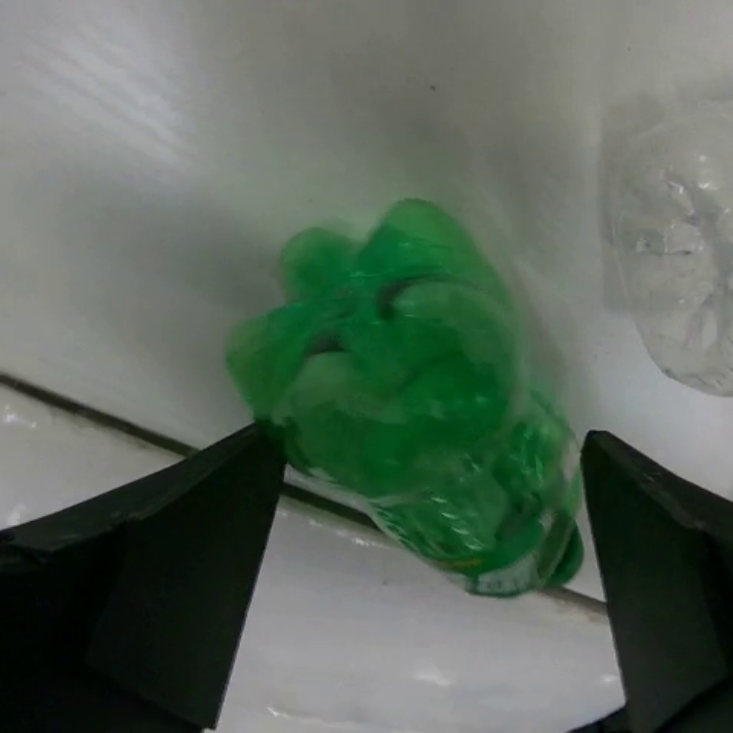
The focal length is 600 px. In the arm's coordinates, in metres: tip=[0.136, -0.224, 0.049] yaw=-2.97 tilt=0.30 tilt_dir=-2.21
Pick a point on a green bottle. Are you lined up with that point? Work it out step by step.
Green bottle: at (387, 374)
Where the gripper would land: (429, 439)
Offset right in the image ≈ -0.010 m
Offset up in the image ≈ 0.031 m
Image right, in the arm's axes = (cos(yaw), sin(yaw)) = (cos(-2.97), sin(-2.97)) = (-0.985, -0.171)
Image up, in the arm's axes = (-sin(yaw), cos(yaw)) = (0.171, -0.985)
Move = offset right × image right + offset up × image up = -0.010 × (-0.985, -0.171) + 0.031 × (0.171, -0.985) = (0.015, -0.029) m
Target = tip + move = (0.136, -0.224) + (0.015, -0.029) = (0.151, -0.253) m
Distance to move = √(0.015² + (-0.029)²) = 0.033 m
Lined up (within 0.02 m)? 0.033 ≥ 0.02, so no
